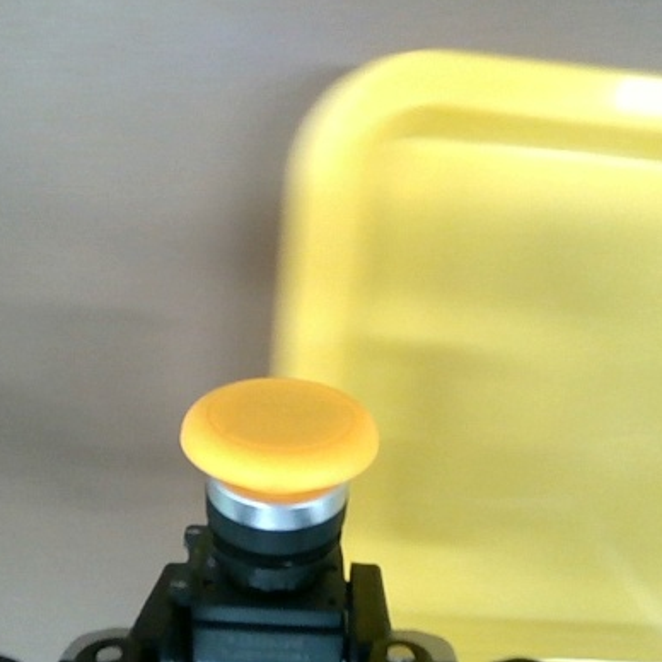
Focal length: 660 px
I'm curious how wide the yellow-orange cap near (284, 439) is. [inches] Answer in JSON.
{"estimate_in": 1.5}
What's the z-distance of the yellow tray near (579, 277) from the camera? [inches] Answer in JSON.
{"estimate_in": 9.1}
